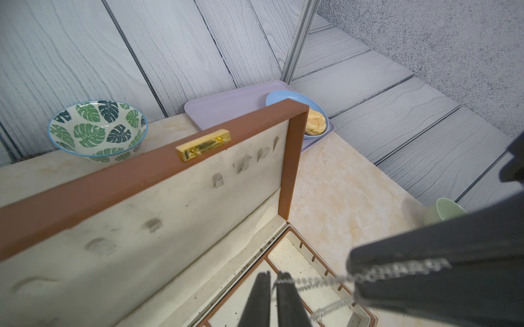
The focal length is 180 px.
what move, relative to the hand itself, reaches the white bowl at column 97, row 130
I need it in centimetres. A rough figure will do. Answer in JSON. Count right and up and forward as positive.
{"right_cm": -30, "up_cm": 1, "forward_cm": 25}

